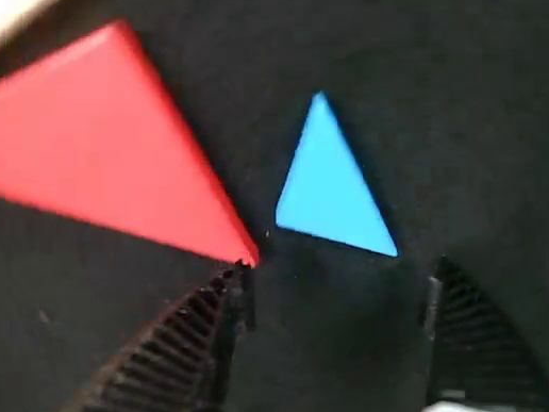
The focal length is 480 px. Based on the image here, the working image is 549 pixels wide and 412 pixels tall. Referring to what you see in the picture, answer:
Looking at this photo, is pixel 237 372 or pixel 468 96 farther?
pixel 237 372

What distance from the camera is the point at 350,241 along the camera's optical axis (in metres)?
0.137

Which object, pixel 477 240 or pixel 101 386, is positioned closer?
pixel 101 386

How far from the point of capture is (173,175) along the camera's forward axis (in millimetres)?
128

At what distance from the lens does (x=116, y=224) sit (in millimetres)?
136

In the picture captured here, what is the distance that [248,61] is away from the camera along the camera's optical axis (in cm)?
12.0

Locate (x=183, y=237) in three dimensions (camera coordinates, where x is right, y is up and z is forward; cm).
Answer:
(-2.6, -0.9, 13.6)

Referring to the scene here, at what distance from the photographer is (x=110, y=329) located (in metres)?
0.155

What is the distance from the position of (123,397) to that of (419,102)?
0.317ft

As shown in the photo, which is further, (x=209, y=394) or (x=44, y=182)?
(x=44, y=182)

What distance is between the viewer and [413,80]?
123mm

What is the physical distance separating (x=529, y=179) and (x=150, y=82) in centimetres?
10.6

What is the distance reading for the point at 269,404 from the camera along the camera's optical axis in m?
0.172

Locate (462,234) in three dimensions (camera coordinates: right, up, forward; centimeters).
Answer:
(5.6, -0.9, 14.4)

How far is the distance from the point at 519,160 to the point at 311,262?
0.066 metres

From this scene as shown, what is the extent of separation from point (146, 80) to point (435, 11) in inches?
2.80

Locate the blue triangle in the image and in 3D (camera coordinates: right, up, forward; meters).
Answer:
(329,191), at (0.015, 0.004, 0.129)

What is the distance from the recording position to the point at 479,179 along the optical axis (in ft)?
0.446
